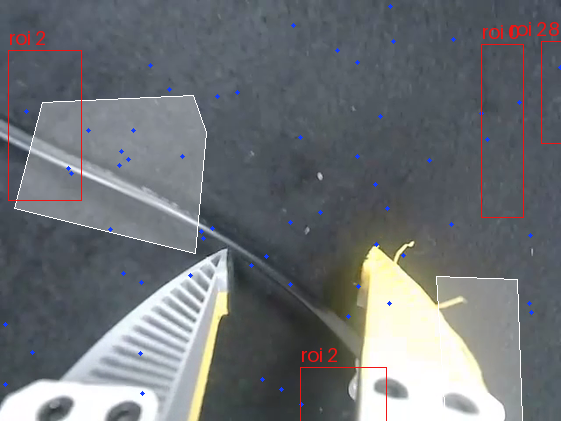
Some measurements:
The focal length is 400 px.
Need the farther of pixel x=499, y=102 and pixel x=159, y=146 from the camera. pixel x=499, y=102
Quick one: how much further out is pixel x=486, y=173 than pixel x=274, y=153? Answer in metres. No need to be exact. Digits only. 0.02
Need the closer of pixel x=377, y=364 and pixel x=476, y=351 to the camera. pixel x=377, y=364
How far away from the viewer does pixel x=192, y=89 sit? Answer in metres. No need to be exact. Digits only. 0.11
